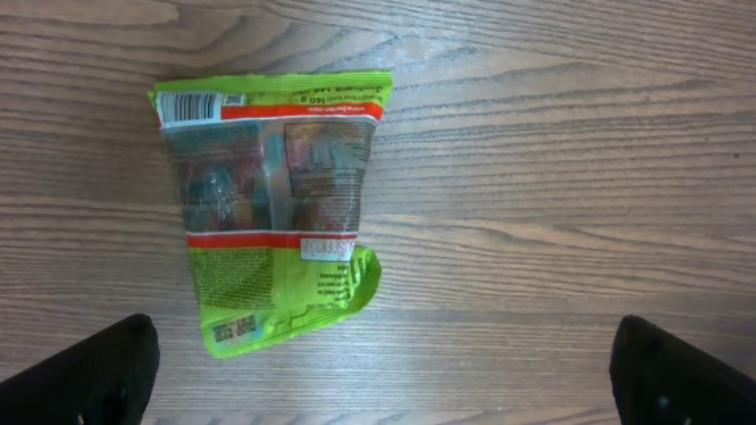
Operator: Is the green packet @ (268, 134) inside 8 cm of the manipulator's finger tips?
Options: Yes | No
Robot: No
